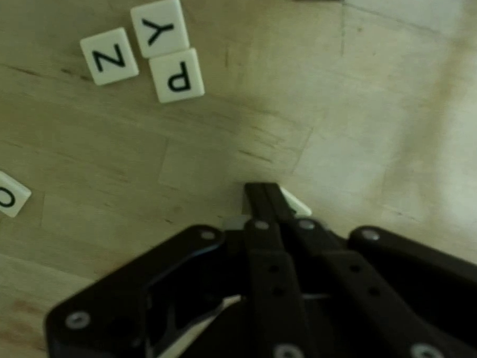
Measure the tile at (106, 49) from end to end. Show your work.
Physical size ≈ 1.8 cm
Edge pixels: (101, 33), (117, 80)
Size in the image = √((117 - 101)² + (80 - 33)²) = 50 px
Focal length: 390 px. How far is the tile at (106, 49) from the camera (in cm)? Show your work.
Distance from the camera = focal length × physical size / size in the image = 390 × 1.8 / 50 = 14.0 cm
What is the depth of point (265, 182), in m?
0.170
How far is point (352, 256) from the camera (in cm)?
10.2
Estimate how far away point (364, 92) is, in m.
0.150
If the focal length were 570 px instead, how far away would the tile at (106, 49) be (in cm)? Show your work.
Distance from the camera = focal length × physical size / size in the image = 570 × 1.8 / 50 = 20.5 cm
